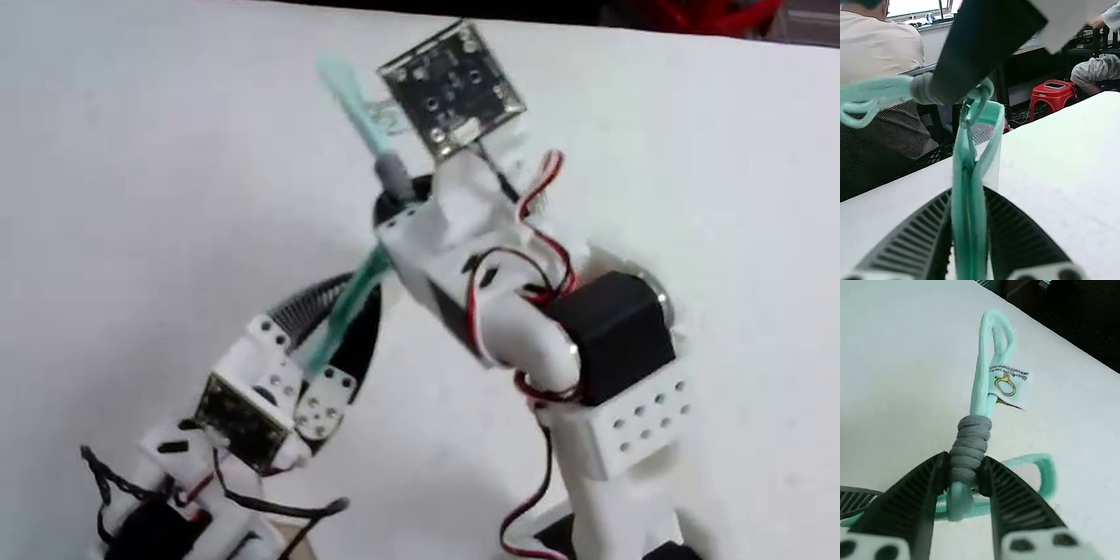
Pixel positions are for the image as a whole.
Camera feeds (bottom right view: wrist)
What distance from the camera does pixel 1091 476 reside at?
0.376 m

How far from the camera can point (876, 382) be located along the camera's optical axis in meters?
0.407

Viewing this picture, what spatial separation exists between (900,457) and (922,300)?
0.304 metres

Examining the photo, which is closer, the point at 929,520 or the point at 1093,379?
the point at 929,520

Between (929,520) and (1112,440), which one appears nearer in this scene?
(929,520)

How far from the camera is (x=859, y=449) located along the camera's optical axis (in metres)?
0.358

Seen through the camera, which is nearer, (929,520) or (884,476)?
(929,520)

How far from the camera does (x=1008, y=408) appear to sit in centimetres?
41.1

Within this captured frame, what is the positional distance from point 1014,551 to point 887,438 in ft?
1.075

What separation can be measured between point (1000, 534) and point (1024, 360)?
0.404 meters

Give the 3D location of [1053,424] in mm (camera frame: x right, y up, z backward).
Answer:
(114, -7, -406)

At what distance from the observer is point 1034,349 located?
1.532 feet

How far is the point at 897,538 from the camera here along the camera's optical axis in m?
0.077

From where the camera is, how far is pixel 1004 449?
0.380 meters

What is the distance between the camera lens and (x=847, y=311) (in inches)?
18.21

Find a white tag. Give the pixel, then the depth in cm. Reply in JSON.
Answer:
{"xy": [1009, 384], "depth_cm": 14.9}

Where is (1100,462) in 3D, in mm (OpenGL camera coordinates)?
(177, -62, -388)

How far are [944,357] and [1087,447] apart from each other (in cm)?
26.8
